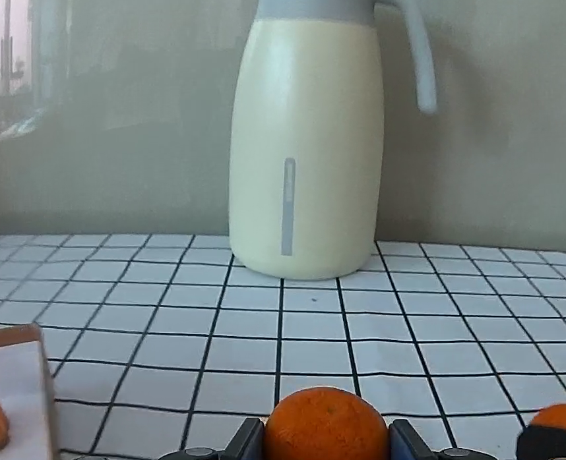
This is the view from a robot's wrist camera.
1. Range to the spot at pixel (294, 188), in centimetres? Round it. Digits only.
38
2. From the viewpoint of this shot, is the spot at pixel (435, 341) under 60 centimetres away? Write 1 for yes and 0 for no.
1
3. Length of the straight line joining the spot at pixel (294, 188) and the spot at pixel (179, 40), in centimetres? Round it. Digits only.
23
